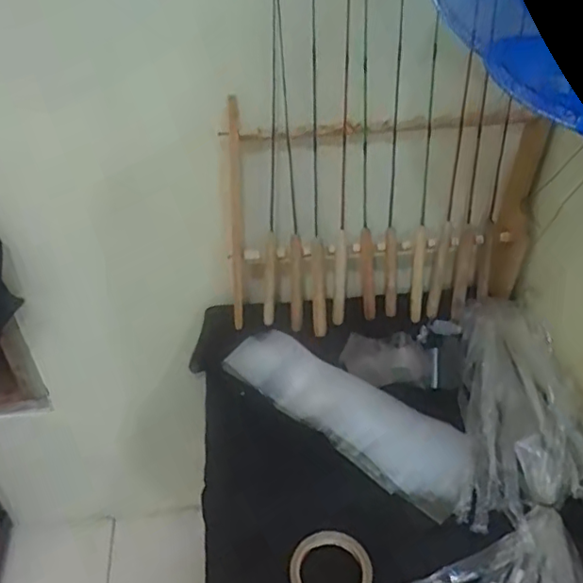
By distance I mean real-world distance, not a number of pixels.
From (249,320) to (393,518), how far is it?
0.42m

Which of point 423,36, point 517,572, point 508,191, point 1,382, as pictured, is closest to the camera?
point 517,572

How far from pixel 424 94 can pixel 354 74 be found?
10.5 cm

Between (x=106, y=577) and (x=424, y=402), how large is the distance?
3.086 ft

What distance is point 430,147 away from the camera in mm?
901

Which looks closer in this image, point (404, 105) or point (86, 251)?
point (404, 105)

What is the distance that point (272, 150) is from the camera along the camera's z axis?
0.89 m

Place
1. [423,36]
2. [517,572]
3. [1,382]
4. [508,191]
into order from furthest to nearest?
1. [1,382]
2. [508,191]
3. [423,36]
4. [517,572]

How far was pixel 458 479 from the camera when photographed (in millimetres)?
803

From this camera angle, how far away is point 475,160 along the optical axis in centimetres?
91.7

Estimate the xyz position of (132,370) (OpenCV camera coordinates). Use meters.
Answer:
(-0.339, 0.168, 1.295)

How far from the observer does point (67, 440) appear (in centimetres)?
134.8

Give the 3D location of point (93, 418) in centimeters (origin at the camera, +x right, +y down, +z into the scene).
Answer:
(-43.5, 28.0, 133.6)

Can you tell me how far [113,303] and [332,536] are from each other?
64.1cm

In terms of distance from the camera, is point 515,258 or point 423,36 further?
point 515,258

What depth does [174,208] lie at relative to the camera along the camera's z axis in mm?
1069

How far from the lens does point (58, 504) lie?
140.7 cm

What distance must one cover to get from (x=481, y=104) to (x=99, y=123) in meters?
0.53

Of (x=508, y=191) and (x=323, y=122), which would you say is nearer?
(x=323, y=122)

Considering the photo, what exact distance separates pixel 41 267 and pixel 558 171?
86.2 cm

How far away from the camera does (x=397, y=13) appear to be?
2.605 feet

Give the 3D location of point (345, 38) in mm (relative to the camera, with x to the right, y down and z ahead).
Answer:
(72, -335, 801)

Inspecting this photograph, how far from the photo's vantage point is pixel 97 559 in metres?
1.40
